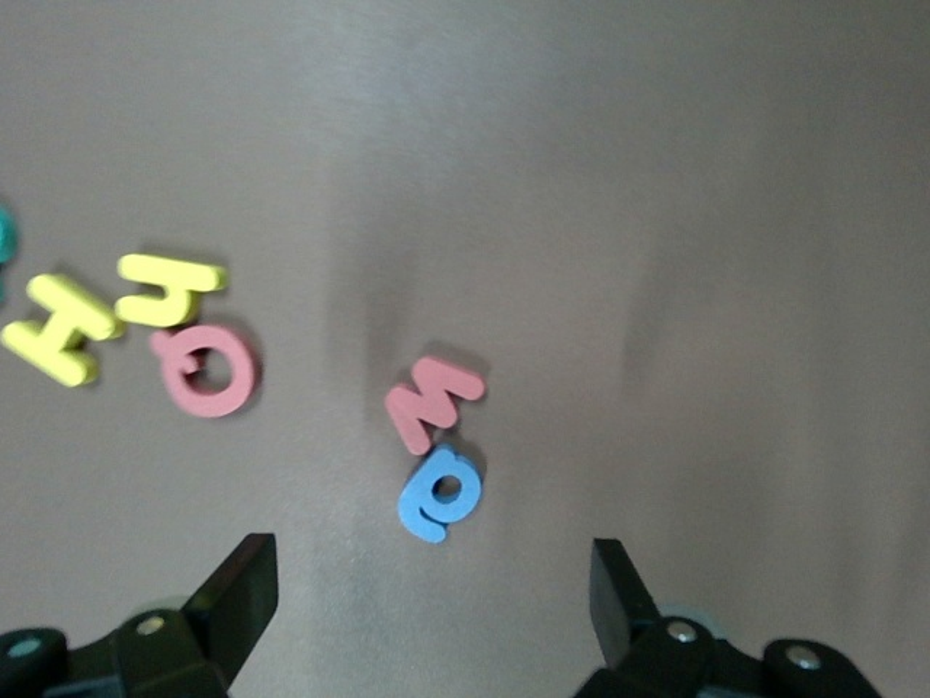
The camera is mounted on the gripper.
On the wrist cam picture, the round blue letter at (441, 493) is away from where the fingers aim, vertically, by 0.8cm up.
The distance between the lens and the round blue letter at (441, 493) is 20.6cm.
